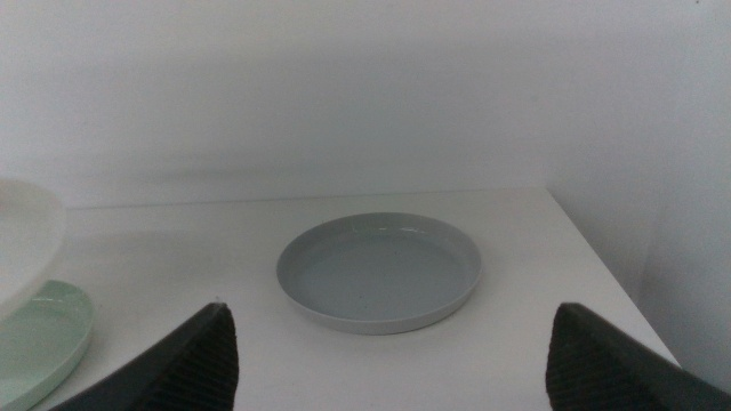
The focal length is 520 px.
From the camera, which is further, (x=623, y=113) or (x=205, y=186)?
(x=205, y=186)

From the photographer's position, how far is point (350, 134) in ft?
2.054

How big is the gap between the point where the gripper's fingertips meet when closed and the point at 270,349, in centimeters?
30.5

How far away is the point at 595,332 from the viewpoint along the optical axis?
98mm

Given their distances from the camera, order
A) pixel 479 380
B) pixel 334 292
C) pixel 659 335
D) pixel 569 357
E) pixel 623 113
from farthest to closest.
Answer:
pixel 659 335, pixel 623 113, pixel 334 292, pixel 479 380, pixel 569 357

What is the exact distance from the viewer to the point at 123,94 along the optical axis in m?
0.607

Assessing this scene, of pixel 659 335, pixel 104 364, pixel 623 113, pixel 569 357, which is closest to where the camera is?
pixel 569 357

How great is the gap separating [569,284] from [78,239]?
0.519 m

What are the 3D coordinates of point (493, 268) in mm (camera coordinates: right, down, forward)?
(122, 61, 493)

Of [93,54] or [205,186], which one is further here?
[205,186]

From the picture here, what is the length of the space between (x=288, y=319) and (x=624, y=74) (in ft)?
1.509

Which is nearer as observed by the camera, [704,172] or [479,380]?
[479,380]

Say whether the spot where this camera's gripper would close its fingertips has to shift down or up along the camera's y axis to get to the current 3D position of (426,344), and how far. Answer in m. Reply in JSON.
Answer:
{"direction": "down", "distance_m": 0.077}

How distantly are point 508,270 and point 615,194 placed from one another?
25.7cm

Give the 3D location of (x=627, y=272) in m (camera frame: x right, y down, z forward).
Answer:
(0.356, 0.092, 0.708)

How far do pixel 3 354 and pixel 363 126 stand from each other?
41.3cm

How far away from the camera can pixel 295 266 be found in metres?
0.493

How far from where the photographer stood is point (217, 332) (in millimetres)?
104

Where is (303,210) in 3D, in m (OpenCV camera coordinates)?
(-0.076, 0.008, 0.629)

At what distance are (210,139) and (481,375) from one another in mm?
427

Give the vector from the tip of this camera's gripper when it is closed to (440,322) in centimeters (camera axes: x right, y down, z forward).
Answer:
(5.4, 6.5, 30.5)

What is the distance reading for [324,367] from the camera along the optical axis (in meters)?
0.383

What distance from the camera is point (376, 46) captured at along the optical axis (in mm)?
578

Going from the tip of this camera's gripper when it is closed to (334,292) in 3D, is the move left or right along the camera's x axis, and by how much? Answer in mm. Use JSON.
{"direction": "left", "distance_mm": 35}

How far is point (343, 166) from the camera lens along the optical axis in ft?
2.119

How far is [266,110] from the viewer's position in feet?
2.014

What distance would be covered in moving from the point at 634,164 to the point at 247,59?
1.578 ft
